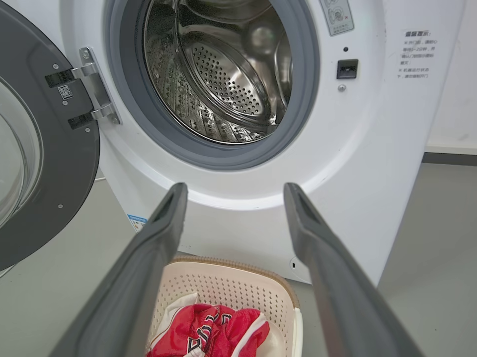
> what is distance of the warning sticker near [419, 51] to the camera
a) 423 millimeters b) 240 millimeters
b
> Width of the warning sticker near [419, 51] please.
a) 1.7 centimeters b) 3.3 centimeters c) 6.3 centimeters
b
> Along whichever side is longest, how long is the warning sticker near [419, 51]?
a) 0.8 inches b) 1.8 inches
b
